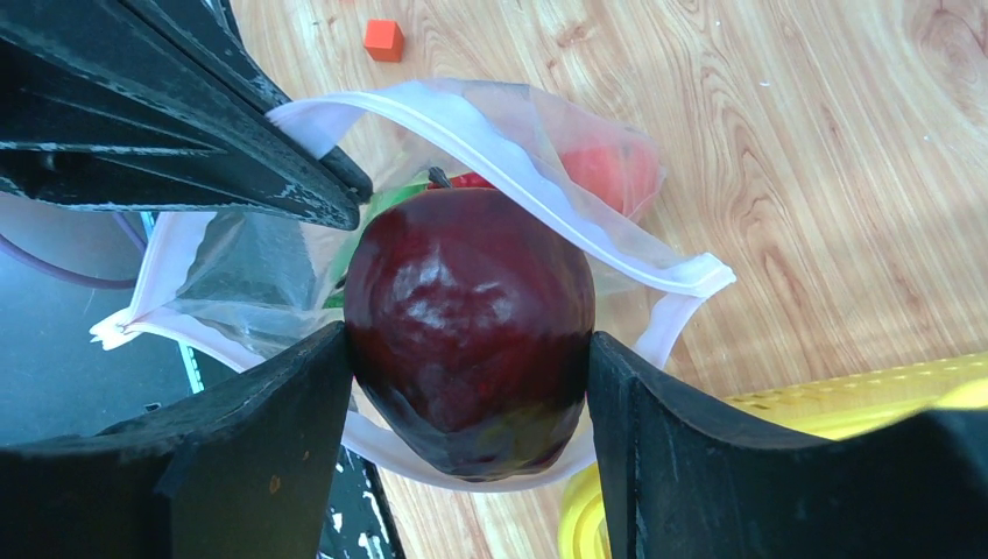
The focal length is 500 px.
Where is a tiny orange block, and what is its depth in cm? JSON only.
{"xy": [385, 40], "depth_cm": 42.5}
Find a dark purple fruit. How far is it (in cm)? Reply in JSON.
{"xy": [468, 315], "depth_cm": 11.5}
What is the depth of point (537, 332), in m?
0.119
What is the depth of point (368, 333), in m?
0.126
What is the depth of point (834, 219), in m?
0.386
